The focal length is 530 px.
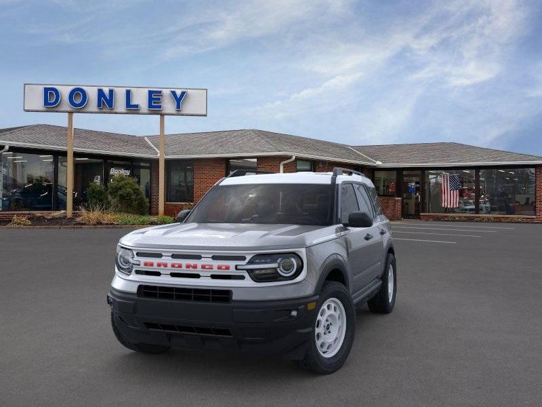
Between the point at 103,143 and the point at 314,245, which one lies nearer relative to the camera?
the point at 314,245

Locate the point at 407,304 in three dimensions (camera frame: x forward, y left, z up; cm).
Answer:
(748, -194, -143)

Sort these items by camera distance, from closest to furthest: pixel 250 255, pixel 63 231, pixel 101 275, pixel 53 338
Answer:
pixel 250 255
pixel 53 338
pixel 101 275
pixel 63 231

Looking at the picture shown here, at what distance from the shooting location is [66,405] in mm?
3896

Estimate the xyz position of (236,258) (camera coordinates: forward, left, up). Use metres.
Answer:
(4.14, 0.27, -0.43)

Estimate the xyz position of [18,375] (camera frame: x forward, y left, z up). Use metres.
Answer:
(4.54, 2.17, -1.48)

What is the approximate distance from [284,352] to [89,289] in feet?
16.9

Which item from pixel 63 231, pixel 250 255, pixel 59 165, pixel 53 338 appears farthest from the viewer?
pixel 59 165

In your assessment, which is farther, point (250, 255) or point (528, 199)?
point (528, 199)

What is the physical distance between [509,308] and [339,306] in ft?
11.8

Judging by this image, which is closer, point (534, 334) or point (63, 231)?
point (534, 334)

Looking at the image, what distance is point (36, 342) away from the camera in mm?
5527

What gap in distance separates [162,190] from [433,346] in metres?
19.5

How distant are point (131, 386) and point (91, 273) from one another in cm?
609

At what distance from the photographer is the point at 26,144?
75.2ft

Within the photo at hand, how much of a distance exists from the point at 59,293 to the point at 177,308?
4.73 m

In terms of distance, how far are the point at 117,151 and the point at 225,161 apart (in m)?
5.47

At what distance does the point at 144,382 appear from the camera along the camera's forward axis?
4.38 metres

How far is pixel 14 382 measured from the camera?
436 cm

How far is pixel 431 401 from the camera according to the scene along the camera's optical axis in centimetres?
399

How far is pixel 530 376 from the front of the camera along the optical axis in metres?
4.53

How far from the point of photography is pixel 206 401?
397 cm

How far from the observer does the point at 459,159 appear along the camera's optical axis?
97.4 feet
